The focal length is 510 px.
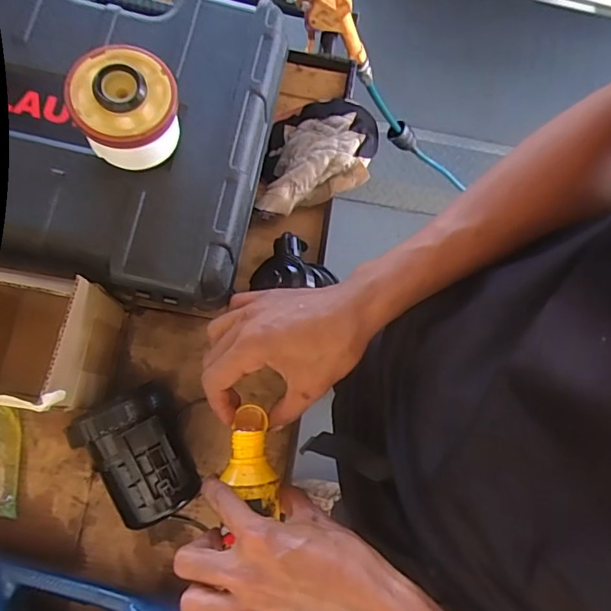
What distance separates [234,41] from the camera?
481 mm

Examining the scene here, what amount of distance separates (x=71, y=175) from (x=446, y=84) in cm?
163.2

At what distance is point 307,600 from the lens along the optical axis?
1.089 ft

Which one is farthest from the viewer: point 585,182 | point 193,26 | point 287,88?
point 287,88

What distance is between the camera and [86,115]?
0.384 metres

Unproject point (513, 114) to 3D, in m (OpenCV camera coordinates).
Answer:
(0.731, -0.669, 1.791)

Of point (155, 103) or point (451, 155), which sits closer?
point (155, 103)

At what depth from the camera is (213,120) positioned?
464mm

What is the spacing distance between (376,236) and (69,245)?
108.0 cm

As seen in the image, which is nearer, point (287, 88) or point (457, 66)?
point (287, 88)

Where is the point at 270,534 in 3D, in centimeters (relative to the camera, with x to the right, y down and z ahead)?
(-2.4, 15.6, 34.8)

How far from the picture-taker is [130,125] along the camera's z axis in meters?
0.387

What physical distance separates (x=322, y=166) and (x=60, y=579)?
466 mm

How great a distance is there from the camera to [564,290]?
275 mm

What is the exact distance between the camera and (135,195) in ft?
1.454

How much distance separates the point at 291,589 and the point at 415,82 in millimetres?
1773

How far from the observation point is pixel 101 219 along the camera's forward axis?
1.425 ft

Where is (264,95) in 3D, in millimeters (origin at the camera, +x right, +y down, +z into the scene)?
(-39, -197, 479)

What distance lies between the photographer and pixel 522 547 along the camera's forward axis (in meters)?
0.273

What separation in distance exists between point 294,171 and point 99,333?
259 millimetres

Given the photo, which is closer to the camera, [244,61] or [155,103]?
[155,103]

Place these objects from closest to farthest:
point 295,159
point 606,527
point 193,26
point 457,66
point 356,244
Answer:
1. point 606,527
2. point 193,26
3. point 295,159
4. point 356,244
5. point 457,66

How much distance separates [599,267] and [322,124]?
401mm
